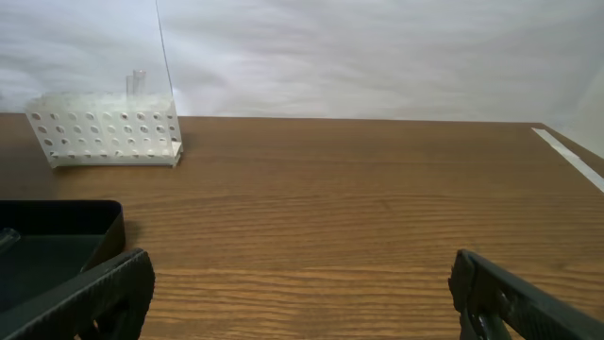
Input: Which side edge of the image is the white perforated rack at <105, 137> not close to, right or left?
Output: Right.
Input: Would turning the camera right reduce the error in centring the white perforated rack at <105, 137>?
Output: No.
